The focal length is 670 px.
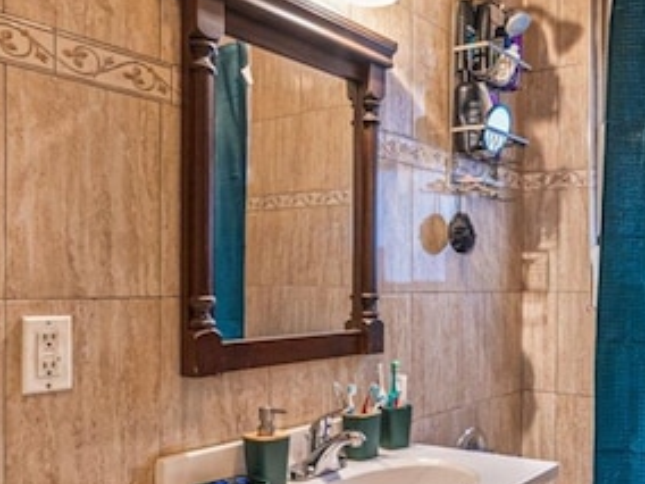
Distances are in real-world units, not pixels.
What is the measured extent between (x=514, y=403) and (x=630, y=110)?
4.00 ft

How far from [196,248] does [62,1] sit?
448 millimetres

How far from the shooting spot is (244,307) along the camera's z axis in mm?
1443

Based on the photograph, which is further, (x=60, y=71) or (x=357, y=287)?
(x=357, y=287)

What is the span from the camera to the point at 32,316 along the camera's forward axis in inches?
45.8

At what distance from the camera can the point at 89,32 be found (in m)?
1.26

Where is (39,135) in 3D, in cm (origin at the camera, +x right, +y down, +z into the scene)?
(-42, -16, 120)

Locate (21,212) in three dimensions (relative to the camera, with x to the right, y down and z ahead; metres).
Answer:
(-0.44, -0.04, 1.17)

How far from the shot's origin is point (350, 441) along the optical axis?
1490mm

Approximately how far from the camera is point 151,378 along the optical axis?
1293mm

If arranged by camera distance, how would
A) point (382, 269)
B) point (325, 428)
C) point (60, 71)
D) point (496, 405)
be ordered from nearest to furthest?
1. point (60, 71)
2. point (325, 428)
3. point (382, 269)
4. point (496, 405)

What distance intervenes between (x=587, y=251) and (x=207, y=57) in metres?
1.41

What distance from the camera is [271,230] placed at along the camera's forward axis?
1.53 meters

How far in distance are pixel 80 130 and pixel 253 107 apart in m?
0.37

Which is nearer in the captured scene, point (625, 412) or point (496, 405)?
point (625, 412)

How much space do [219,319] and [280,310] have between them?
0.18 meters

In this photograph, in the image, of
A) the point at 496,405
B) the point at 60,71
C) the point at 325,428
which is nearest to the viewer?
the point at 60,71

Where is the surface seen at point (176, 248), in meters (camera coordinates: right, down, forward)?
(-0.26, 0.02, 1.35)

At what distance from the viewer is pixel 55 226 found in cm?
120

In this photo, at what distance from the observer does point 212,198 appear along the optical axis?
4.50 feet

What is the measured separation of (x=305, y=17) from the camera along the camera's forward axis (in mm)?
1566

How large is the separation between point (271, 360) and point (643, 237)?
852mm

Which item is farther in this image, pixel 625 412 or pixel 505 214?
pixel 505 214
